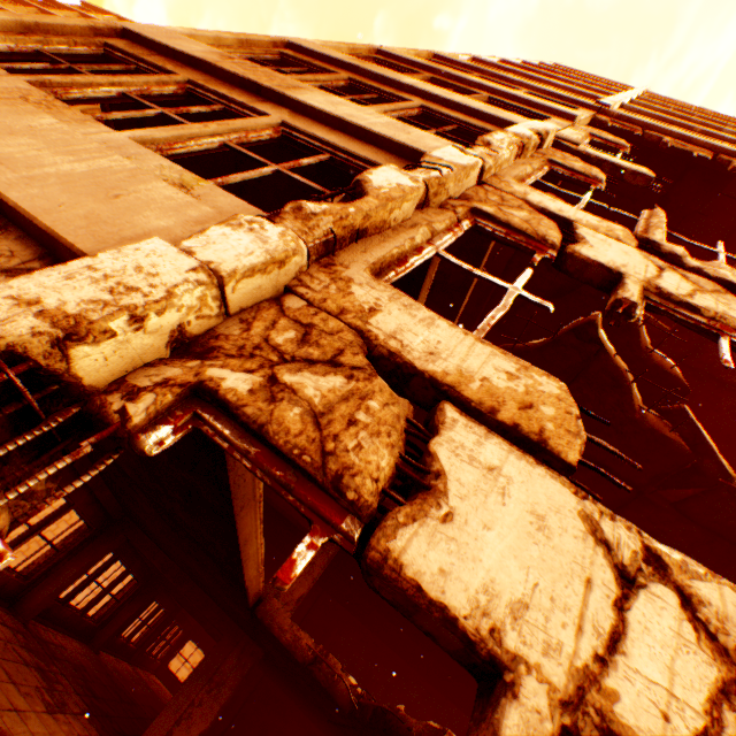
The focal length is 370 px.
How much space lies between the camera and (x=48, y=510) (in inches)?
1592

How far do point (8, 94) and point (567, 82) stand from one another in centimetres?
1736

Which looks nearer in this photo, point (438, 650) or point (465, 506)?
point (465, 506)

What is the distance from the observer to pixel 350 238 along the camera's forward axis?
2.15m

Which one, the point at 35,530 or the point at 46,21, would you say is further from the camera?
the point at 35,530

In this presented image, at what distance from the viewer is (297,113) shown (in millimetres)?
3941

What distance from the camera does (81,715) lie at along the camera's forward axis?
22.1 ft

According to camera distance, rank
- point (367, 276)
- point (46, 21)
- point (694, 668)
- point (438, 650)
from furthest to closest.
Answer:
point (438, 650), point (46, 21), point (367, 276), point (694, 668)

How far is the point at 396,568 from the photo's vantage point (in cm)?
103

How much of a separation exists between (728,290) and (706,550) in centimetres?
752

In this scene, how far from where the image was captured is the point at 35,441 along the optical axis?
4.06 feet

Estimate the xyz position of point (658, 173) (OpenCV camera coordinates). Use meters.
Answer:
(7.47, -5.02, 9.47)

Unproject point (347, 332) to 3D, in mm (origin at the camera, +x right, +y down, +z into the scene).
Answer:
(-92, -160, 1674)

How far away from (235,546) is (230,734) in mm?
11396

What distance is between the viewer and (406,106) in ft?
17.5

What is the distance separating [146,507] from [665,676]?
25.7 ft

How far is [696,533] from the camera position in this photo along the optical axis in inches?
295

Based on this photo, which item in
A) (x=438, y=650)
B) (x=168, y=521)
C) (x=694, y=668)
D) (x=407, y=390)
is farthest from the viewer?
(x=438, y=650)

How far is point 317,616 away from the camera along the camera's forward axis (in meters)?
13.3

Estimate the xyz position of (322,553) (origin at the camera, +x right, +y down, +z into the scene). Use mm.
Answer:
(-1251, 5114, 10133)

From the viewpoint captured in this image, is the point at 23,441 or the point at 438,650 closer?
the point at 23,441

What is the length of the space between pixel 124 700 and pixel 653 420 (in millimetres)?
14691

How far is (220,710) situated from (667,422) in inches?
424
